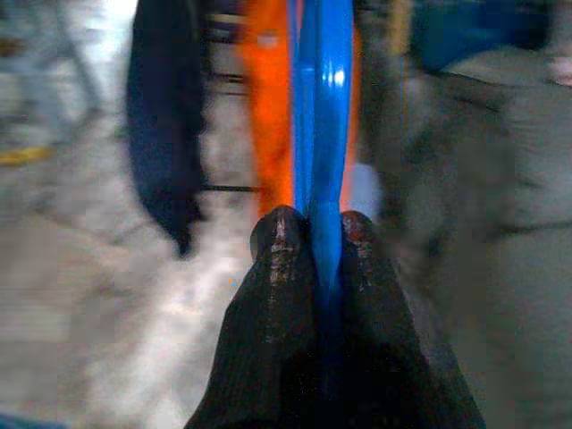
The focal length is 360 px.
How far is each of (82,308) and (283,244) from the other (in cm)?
91.4

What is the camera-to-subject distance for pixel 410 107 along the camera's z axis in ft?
2.806

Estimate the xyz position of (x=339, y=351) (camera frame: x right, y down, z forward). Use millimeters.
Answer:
(10, 26, 66)

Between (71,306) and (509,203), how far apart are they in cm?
91.2

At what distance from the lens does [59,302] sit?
2.735 feet

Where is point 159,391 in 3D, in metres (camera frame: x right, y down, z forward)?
(-0.254, 0.362, 0.724)

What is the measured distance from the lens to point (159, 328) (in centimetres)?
80.7

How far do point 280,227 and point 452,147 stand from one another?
79.4cm

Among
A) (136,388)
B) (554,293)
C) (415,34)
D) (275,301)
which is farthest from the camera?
(415,34)

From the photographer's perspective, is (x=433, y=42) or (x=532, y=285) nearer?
(x=532, y=285)

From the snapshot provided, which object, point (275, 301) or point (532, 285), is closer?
point (275, 301)

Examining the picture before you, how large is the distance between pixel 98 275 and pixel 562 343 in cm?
91.0

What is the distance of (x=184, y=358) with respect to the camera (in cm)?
76.7

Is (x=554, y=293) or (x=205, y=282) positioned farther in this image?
(x=205, y=282)

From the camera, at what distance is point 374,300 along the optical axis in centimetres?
6.1

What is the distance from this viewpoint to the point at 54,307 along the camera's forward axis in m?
0.825

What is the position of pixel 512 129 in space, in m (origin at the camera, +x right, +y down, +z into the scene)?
(0.350, -0.126, 0.554)

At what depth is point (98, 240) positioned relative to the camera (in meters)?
0.954

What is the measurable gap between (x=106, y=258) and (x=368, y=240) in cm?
97.4

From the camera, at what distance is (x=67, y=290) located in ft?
2.799

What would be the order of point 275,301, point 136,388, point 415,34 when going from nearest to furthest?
point 275,301 → point 136,388 → point 415,34

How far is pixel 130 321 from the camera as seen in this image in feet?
2.670

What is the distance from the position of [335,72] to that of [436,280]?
0.850 meters
